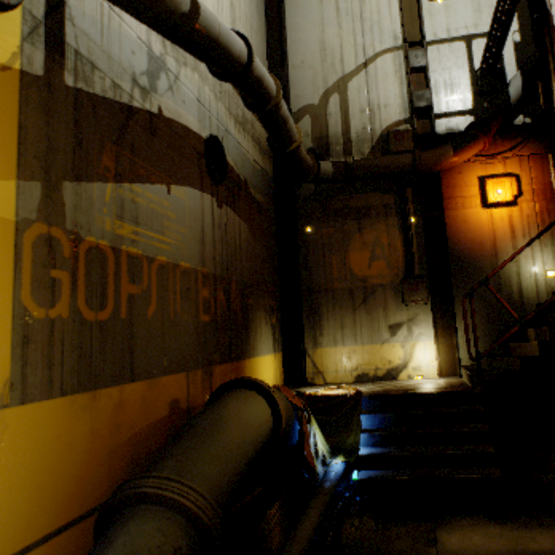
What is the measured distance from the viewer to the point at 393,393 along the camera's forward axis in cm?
899

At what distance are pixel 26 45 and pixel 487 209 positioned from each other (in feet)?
31.3

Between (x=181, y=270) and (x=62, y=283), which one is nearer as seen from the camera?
(x=62, y=283)

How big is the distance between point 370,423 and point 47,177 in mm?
6254

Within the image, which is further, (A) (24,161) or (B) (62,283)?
(B) (62,283)

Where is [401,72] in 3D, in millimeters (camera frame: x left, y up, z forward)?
(-3007, 4966, 11816)

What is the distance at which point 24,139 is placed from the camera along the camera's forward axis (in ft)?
14.1

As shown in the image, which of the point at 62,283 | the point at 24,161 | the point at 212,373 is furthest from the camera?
the point at 212,373

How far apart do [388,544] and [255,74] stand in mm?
5982

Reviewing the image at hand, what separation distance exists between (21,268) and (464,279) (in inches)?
362

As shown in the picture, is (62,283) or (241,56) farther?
(241,56)

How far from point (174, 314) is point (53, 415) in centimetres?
238

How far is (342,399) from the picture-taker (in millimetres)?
9453

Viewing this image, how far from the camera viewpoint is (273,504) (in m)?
7.42

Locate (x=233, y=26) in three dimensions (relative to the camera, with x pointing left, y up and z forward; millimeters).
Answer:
(840, 5016, 10007)

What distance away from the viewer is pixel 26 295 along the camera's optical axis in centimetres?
422

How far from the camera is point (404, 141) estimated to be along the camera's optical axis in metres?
11.4

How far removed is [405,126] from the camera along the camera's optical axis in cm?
1167

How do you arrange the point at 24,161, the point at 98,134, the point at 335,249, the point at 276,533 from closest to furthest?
the point at 24,161
the point at 98,134
the point at 276,533
the point at 335,249

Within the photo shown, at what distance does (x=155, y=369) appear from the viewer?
6.10 m

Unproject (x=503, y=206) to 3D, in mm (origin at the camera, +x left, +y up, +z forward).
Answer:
(-5088, 1607, 10938)

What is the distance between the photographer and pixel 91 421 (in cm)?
492

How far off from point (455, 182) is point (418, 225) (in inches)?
51.2
